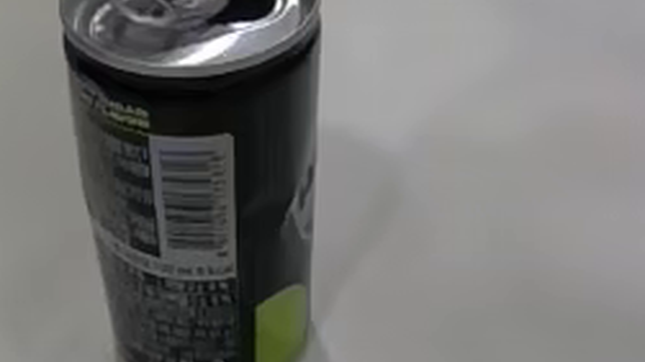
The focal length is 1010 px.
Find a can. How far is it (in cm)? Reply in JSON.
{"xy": [196, 91], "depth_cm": 18.7}
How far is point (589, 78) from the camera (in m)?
0.348
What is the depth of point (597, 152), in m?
0.319
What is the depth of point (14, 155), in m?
0.327
